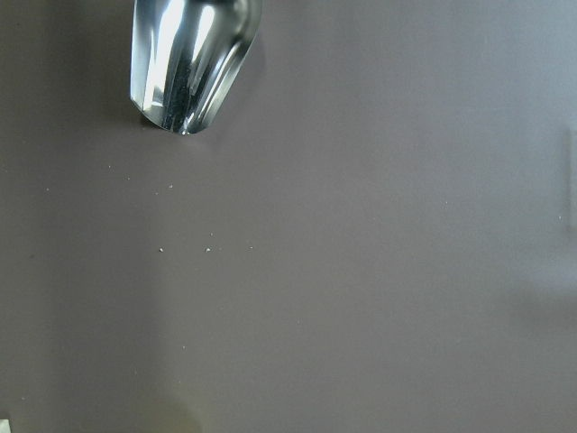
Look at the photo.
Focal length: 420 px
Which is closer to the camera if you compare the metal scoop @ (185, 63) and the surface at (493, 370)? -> the metal scoop @ (185, 63)
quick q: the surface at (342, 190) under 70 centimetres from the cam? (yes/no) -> yes
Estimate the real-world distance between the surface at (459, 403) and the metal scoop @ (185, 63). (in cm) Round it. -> roughly 39 centimetres
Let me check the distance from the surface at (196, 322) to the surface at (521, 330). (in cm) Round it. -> roughly 31 centimetres
